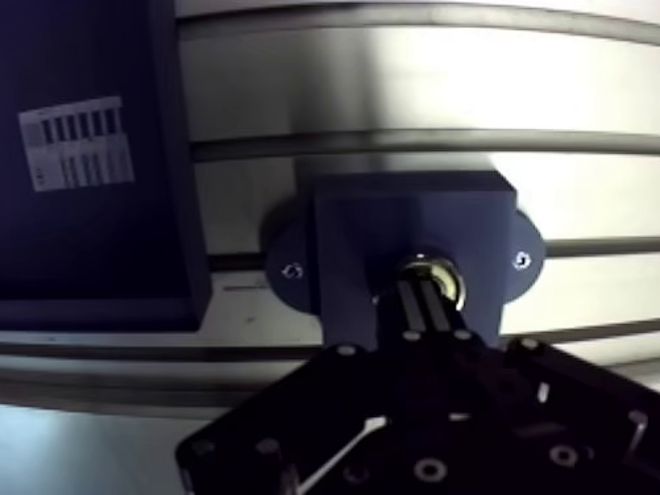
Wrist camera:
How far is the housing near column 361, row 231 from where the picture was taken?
Approximately 7.1in

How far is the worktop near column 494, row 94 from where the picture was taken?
Approximately 7.2in

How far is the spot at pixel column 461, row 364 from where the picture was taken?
Approximately 4.8in

